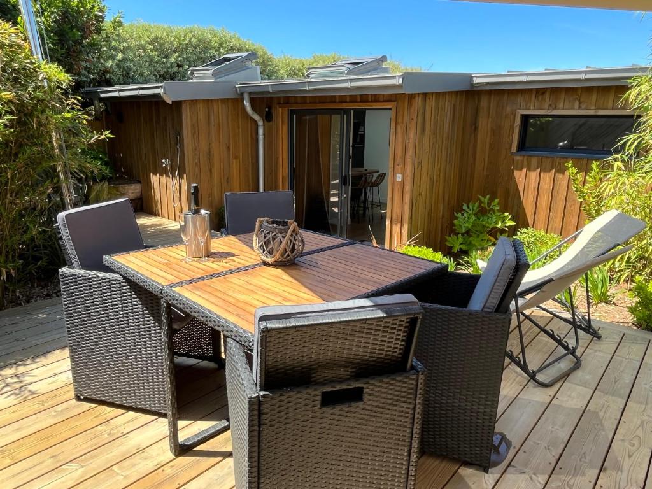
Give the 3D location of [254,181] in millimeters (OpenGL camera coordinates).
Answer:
(-1151, 1018, -7391)

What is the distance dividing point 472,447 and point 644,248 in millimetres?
3161

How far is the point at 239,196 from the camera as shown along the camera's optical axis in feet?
11.3

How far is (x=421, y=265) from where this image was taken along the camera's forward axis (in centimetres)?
224

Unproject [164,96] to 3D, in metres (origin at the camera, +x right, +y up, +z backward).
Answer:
(-2.10, 1.93, -5.99)

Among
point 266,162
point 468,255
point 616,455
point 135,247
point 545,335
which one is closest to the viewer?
point 616,455

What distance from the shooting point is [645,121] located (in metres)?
4.23

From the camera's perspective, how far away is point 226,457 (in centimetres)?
210

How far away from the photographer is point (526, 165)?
5.45 metres

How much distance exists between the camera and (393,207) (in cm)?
558

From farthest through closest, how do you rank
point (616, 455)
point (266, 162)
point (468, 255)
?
1. point (266, 162)
2. point (468, 255)
3. point (616, 455)

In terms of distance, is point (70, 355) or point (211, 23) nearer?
point (70, 355)

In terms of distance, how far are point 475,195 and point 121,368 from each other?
16.1 ft

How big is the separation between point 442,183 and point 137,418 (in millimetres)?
4515

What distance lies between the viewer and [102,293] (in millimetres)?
2232

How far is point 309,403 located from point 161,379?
1.11 metres

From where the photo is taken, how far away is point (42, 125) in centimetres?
360

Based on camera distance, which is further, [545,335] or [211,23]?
[211,23]

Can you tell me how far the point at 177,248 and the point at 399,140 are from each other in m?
3.49

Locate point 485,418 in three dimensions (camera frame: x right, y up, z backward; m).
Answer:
(0.68, -0.74, -1.95)

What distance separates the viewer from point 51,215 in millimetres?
4238

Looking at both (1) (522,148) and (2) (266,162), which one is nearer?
(1) (522,148)

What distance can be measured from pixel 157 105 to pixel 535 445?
6.81 m
